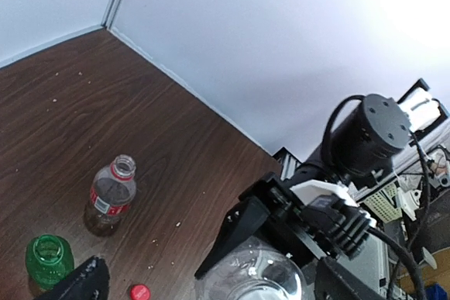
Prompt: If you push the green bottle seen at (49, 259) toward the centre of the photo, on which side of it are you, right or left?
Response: left

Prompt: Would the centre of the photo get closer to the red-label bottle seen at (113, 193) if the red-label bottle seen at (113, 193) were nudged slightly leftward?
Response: no

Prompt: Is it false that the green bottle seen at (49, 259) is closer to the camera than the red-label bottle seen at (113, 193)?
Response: no

